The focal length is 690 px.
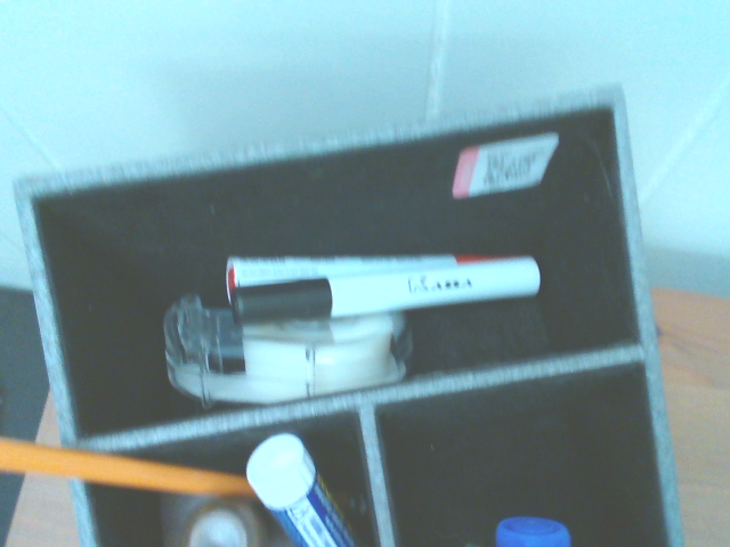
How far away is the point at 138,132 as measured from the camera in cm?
30.5

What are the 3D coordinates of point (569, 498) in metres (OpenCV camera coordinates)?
(0.084, 0.096, 0.290)

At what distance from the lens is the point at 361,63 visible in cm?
26.2

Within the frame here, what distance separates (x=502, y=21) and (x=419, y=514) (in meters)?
0.196

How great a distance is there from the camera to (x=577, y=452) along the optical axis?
293 mm

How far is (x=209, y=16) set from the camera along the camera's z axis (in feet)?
0.803

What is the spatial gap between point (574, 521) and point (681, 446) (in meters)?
0.059

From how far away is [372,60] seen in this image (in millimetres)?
260

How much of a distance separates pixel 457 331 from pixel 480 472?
0.200ft

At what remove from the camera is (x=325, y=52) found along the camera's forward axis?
25.8 centimetres

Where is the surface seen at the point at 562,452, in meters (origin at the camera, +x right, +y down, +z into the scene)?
(0.083, 0.079, 0.295)

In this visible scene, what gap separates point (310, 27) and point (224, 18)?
0.100 feet

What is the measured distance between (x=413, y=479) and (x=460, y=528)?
27mm

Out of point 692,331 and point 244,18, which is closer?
point 244,18

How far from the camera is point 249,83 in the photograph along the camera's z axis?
0.275 m

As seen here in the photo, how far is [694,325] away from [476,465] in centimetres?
11.9

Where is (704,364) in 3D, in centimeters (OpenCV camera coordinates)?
(15.0, 4.3, 31.1)

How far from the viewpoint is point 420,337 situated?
1.016ft

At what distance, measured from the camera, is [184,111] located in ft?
0.953
